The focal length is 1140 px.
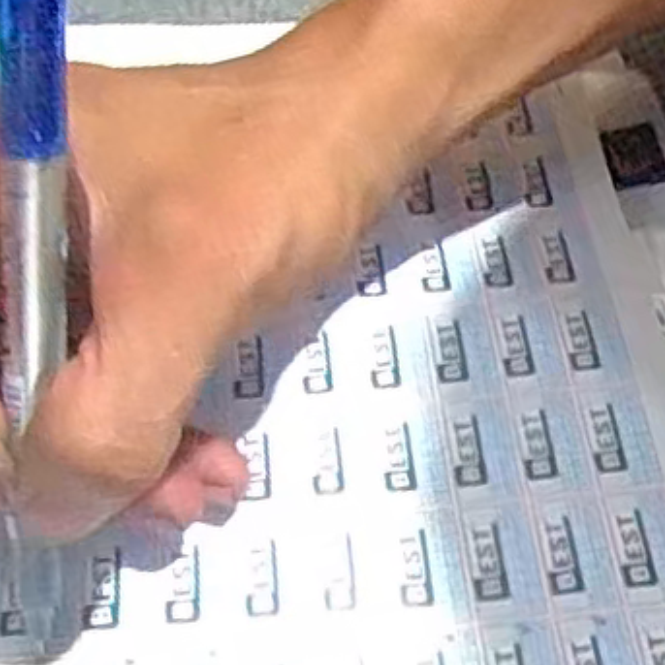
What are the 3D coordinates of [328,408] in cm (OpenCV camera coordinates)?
(-0.1, 1.6, 24.8)

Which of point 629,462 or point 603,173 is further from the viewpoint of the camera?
point 603,173

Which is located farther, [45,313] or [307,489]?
[307,489]

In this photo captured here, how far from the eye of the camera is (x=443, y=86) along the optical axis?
0.23 metres

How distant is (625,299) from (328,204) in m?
0.10

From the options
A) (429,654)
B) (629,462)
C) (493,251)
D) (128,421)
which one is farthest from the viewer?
(493,251)

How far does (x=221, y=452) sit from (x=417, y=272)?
72 millimetres

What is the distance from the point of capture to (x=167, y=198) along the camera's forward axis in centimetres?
18.3

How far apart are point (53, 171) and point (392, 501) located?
9.8cm

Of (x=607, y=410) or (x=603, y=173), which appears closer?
(x=607, y=410)

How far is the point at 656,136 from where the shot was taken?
0.971 ft

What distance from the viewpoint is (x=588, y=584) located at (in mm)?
226

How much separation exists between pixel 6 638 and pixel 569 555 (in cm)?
10.9

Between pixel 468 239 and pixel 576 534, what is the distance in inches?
3.08

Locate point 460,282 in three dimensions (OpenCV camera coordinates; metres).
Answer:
(0.030, -0.012, 0.267)

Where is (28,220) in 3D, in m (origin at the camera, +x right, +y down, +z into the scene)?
(-0.050, -0.018, 0.186)

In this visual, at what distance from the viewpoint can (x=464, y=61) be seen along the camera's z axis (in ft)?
0.75

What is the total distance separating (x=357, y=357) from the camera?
25.4 centimetres

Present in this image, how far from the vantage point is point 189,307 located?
0.18m

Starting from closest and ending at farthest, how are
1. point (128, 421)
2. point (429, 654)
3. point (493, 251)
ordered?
point (128, 421) < point (429, 654) < point (493, 251)

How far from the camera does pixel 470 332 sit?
259mm

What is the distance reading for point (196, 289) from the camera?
0.583ft

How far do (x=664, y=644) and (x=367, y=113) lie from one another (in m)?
0.12
